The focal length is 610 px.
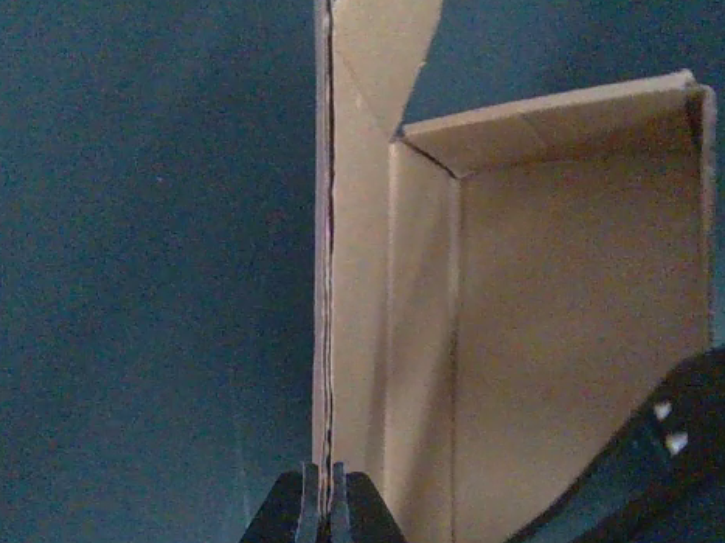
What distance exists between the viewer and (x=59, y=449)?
25.1 centimetres

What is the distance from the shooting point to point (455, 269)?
25.3 centimetres

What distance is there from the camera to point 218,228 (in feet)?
0.850

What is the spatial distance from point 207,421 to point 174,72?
15.2cm

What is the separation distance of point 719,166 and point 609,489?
0.185m

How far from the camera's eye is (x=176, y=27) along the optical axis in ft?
0.870

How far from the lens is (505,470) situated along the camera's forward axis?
0.777 feet

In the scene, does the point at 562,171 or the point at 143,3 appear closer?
the point at 562,171

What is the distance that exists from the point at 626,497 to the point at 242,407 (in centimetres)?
16.4

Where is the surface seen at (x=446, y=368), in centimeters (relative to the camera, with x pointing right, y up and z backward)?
(3.3, -3.9, -24.7)

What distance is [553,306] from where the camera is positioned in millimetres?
231

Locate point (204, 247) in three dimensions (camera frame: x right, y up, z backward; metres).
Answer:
(-0.068, 0.010, -0.258)

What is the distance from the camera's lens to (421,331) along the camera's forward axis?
23.4 cm

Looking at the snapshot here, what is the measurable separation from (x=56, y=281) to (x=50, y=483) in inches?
3.43

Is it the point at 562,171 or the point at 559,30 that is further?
the point at 559,30

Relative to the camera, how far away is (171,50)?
264 mm

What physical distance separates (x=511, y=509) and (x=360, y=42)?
0.177 metres

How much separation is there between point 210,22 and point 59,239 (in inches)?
4.55

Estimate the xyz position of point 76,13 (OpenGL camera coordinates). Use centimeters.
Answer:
(-12.7, 11.5, -26.5)

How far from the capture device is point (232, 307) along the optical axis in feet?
0.842

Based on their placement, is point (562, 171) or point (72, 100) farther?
point (72, 100)
